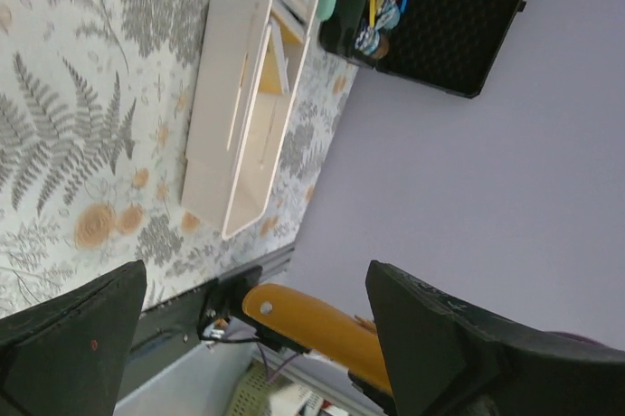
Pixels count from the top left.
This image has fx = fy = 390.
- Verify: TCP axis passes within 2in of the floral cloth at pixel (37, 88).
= No
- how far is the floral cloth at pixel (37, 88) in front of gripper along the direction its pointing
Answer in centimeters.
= 12
